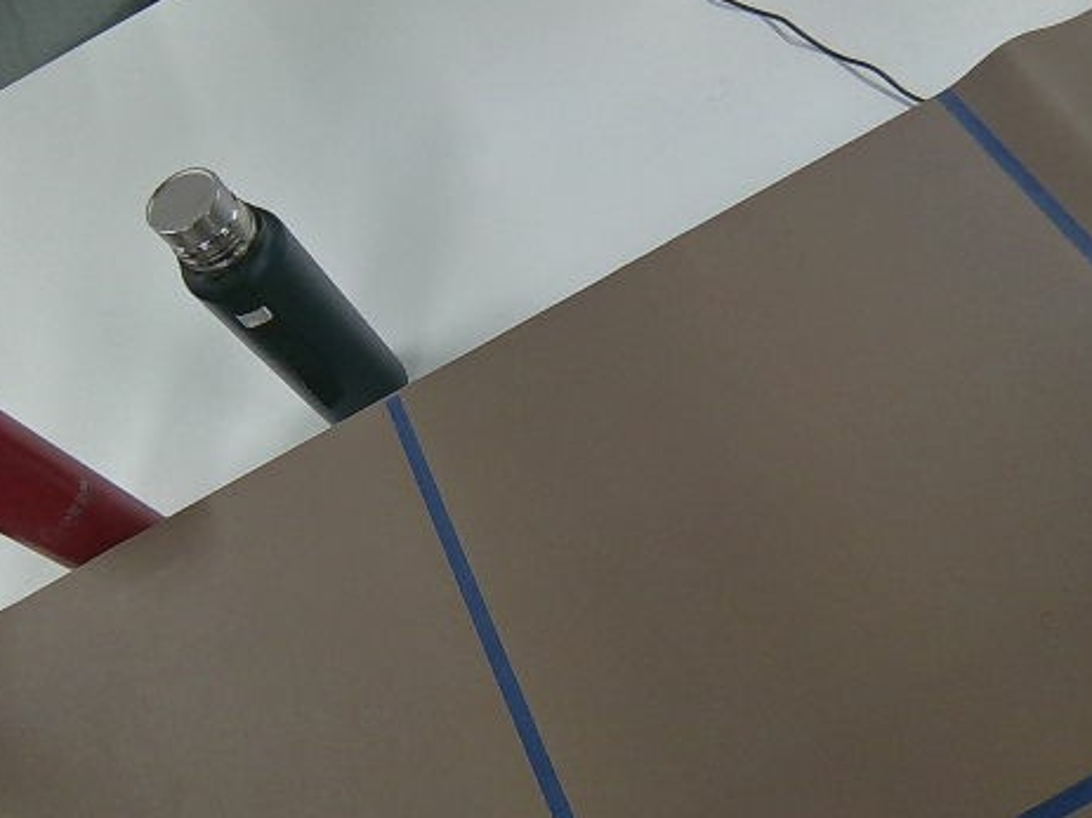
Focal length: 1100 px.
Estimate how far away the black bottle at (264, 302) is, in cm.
69.4
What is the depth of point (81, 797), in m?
0.621
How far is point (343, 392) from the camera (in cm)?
75.4
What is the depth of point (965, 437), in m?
0.588
